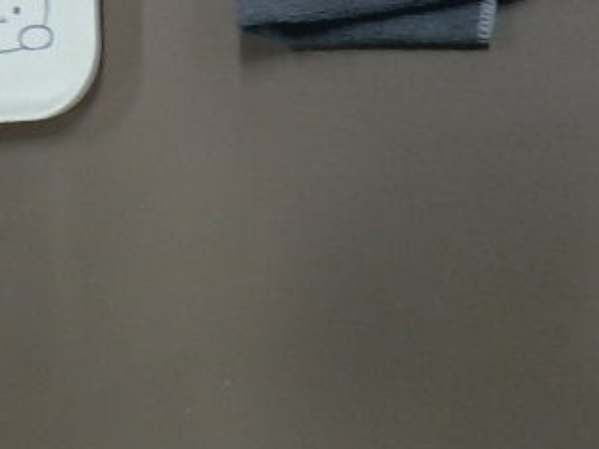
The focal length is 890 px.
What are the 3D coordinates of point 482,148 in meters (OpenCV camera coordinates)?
(0.078, -0.032, 0.378)

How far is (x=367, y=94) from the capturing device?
392 millimetres

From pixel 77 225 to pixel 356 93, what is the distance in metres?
0.149

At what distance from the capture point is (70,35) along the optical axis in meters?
0.431

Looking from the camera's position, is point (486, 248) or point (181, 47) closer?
point (486, 248)

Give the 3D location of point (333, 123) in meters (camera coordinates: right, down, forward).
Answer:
(0.015, -0.045, 0.396)

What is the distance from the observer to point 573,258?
0.366m

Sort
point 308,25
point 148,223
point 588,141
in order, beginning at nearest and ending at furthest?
point 588,141 < point 308,25 < point 148,223

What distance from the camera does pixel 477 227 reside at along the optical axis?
1.238 ft

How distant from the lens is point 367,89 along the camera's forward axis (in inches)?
15.43

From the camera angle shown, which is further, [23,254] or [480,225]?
[23,254]

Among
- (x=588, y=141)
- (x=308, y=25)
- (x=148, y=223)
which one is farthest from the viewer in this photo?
(x=148, y=223)

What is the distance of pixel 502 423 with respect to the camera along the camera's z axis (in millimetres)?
373

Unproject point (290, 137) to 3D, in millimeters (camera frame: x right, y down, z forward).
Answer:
(-4, -39, 401)

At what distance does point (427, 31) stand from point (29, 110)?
0.638ft

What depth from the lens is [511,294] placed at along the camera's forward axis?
1.224 feet

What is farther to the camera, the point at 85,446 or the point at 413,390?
the point at 85,446

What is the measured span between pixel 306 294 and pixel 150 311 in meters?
0.076

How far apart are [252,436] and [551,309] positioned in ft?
0.476

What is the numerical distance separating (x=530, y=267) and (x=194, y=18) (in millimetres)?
191

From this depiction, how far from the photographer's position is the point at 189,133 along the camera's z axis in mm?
415

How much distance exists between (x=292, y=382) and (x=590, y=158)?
162 mm

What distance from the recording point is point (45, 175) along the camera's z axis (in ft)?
1.429
